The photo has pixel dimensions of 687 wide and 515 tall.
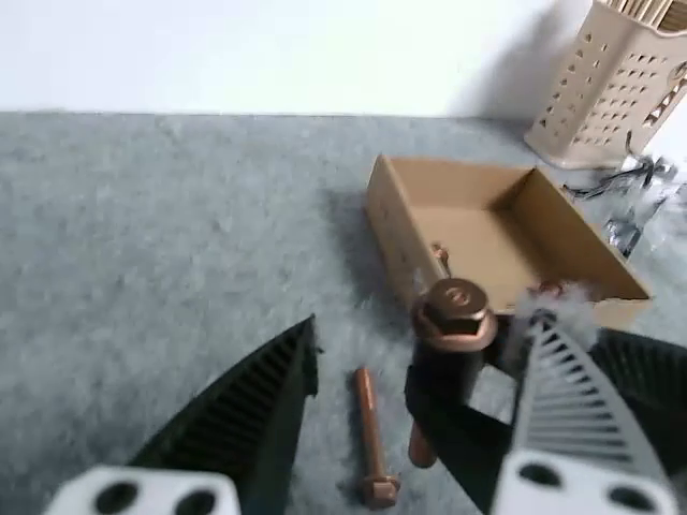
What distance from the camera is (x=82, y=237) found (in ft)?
0.908

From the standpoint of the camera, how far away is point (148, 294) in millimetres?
260

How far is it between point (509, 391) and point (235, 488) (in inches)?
8.87

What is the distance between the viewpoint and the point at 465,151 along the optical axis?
44.8 cm

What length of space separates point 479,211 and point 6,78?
37.7 centimetres

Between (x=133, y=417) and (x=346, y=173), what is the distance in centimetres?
23.5

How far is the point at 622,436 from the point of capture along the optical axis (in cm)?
7.6

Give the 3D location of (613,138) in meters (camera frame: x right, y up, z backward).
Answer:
(0.283, 0.126, -0.509)

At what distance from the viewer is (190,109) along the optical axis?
391 mm

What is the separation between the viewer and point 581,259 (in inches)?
13.80

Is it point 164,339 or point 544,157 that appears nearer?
point 164,339

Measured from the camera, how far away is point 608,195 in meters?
0.447

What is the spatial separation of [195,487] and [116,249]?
0.771ft

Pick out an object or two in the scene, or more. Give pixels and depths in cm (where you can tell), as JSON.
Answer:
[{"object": "black sleeve", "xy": [444, 370]}, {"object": "copper bolt", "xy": [455, 311], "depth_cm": 10.7}]

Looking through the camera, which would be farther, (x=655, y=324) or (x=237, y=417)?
(x=655, y=324)

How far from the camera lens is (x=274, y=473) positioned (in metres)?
0.094

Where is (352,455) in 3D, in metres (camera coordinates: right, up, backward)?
(0.004, -0.091, -0.224)

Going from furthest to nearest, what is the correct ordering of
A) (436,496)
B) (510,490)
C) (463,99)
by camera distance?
(463,99), (436,496), (510,490)
